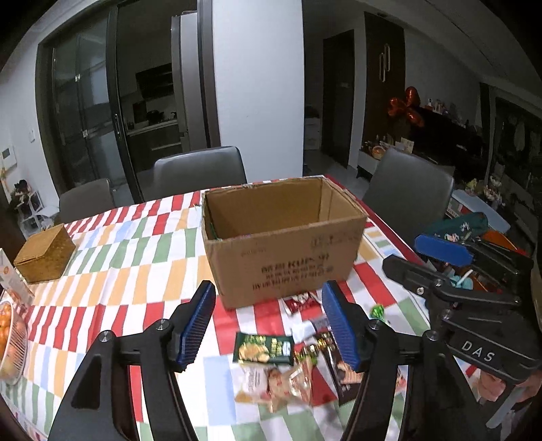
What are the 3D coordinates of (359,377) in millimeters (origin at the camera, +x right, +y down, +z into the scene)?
(123, 198, 210)

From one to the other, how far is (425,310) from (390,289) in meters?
0.088

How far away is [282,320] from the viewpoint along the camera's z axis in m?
0.311

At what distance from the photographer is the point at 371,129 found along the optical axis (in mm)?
2140

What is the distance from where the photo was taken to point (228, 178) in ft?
2.564

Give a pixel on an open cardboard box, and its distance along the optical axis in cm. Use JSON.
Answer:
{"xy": [281, 258], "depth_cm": 27.4}

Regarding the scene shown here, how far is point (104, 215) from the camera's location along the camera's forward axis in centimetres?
59.5

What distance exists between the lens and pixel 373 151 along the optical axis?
201.9cm

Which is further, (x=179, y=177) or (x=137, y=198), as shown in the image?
(x=137, y=198)

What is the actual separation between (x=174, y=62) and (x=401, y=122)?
101.96 inches

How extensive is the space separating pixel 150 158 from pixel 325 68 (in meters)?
3.256

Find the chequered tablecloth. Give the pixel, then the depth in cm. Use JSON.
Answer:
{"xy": [129, 258], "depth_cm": 42.4}

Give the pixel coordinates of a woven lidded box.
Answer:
(44, 254)

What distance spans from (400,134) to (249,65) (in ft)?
7.099

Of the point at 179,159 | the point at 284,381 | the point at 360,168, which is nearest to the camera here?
the point at 284,381

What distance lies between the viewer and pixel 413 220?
0.673 m

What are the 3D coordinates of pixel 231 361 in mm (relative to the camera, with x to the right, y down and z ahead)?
(-53, 188, 256)

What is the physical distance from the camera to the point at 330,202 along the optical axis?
377mm

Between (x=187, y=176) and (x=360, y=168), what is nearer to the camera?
(x=187, y=176)

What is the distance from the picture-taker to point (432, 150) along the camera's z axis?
2.017 metres
